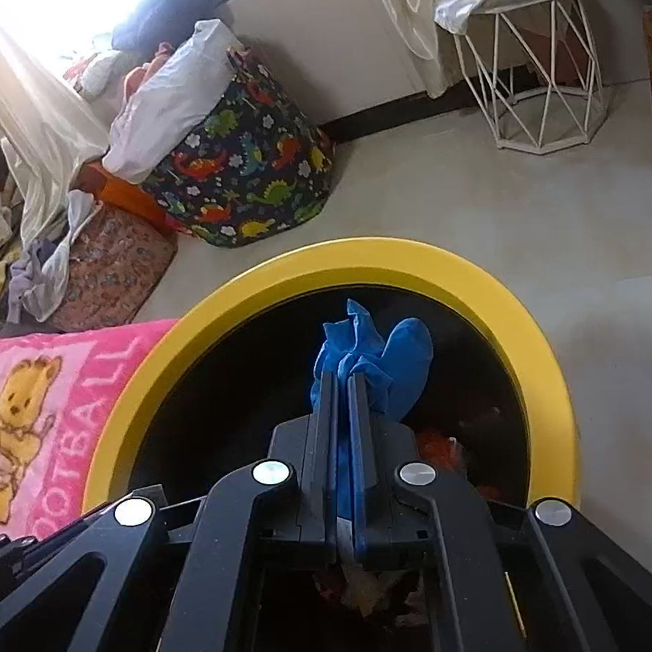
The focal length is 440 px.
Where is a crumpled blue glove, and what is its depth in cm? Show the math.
Pixel: (388, 360)
Edges: (318, 350), (428, 375)
Apparent span = sqrt((428 - 318)**2 + (375 - 350)**2) = 113 px
True span ~ 3.9 cm
Distance = focal length * true span / apparent span = 440 * 3.9 / 113 = 15.2 cm
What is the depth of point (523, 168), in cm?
100.7
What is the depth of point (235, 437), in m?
0.302
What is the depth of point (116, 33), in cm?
135.3
